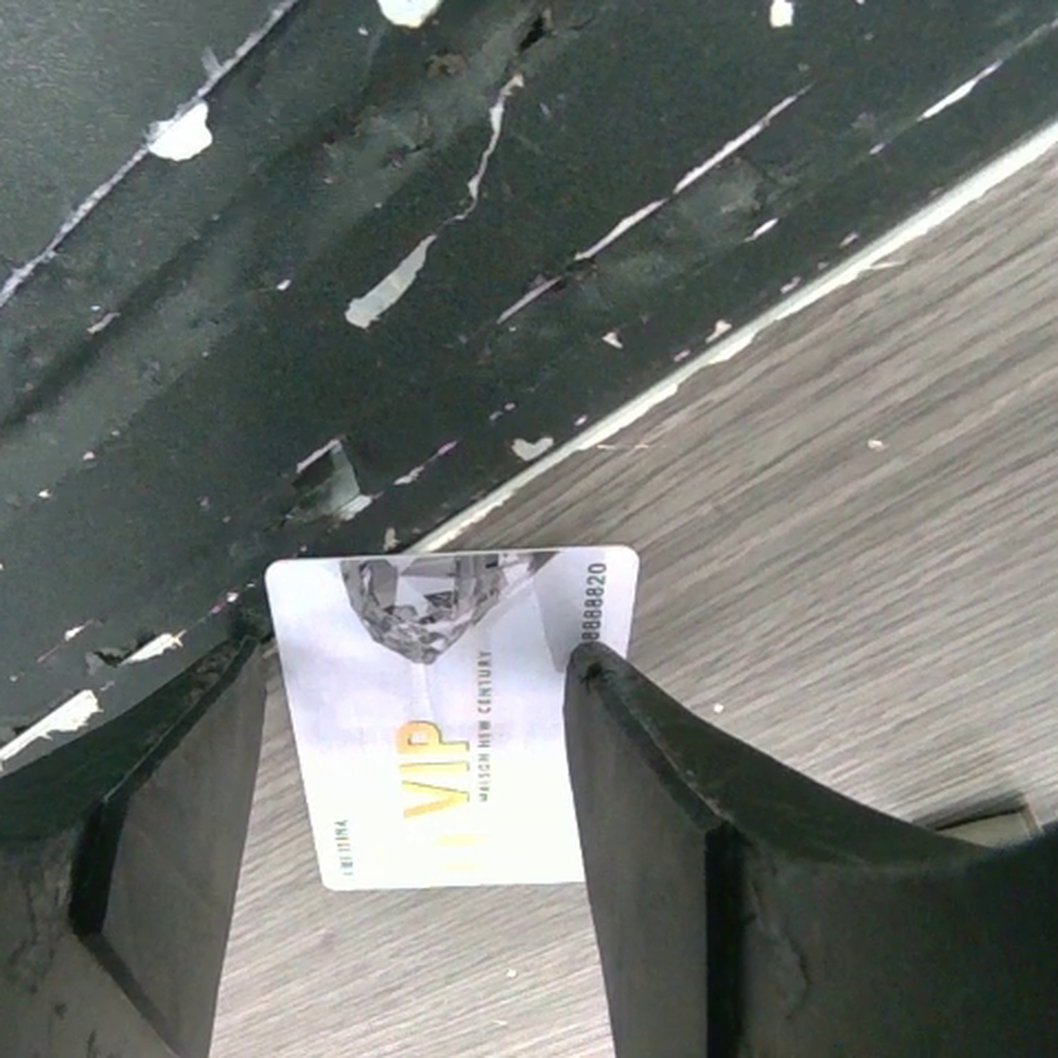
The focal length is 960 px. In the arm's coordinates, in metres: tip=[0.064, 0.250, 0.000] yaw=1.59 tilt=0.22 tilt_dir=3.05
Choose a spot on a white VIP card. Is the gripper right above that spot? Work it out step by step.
White VIP card: pixel (428, 640)
Where the gripper would land: (407, 655)
Error right in the image ≈ 0.003 m
Error up in the image ≈ 0.004 m
Image right, in the arm's axes = (cos(yaw), sin(yaw)) = (cos(1.59), sin(1.59)) = (-0.019, 1.000)
Image up, in the arm's axes = (-sin(yaw), cos(yaw)) = (-1.000, -0.019)
Move = error right * image right + error up * image up = 0.003 * (-0.019, 1.000) + 0.004 * (-1.000, -0.019) = (-0.004, 0.003) m
Target = tip + move = (0.064, 0.250) + (-0.004, 0.003) = (0.060, 0.253) m
Length of the move = sqrt((-0.004)^2 + 0.003^2) = 0.005 m
Lined up (within 0.02 m)? 0.005 < 0.02, so yes
